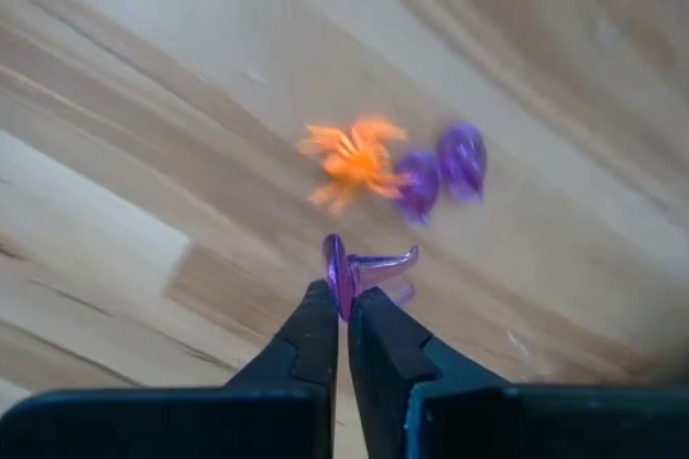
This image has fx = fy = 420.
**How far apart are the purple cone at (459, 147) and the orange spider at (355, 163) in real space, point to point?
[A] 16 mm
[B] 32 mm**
[B] 32 mm

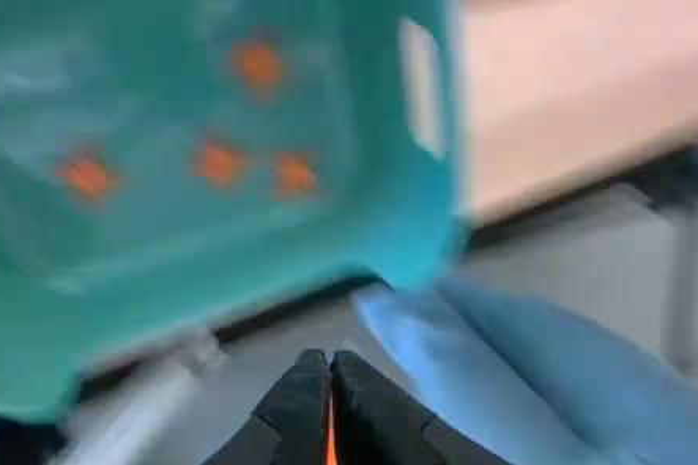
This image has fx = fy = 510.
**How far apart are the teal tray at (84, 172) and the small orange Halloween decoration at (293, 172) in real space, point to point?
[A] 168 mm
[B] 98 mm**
[B] 98 mm

